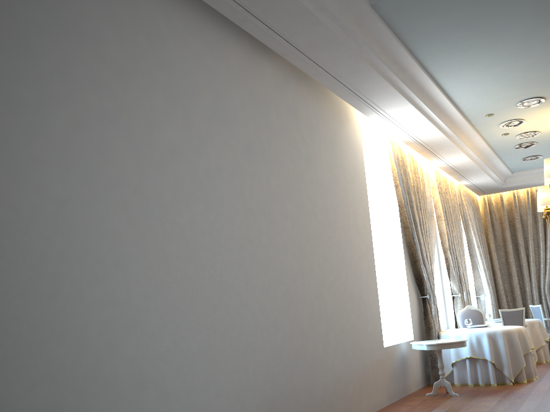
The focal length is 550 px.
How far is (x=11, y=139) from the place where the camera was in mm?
3238

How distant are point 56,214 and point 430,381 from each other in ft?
25.0

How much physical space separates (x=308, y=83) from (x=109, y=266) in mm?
4067

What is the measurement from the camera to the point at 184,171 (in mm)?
4548

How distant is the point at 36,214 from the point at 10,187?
0.22m

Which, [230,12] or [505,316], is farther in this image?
[505,316]

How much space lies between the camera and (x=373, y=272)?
7801 millimetres

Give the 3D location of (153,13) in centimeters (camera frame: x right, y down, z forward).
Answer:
(-100, -158, 454)

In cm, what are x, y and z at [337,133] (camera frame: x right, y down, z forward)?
(86, -99, 750)

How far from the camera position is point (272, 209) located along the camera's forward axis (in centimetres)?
566

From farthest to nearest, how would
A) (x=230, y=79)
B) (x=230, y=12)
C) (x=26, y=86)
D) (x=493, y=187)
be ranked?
(x=493, y=187)
(x=230, y=79)
(x=230, y=12)
(x=26, y=86)

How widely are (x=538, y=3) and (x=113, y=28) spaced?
171 inches

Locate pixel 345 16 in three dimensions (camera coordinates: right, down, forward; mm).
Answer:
(712, -1903, 5504)

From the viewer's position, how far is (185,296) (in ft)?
14.1

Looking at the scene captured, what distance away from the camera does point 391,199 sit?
9.34 metres

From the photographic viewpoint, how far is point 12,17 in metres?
3.38

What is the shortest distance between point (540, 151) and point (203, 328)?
9729 mm

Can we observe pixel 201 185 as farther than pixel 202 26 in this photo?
No

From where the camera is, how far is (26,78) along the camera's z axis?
340 centimetres

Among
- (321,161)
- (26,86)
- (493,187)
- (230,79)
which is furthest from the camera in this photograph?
(493,187)

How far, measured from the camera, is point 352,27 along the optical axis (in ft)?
18.6

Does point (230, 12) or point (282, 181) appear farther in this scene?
point (282, 181)

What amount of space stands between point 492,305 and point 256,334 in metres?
9.73
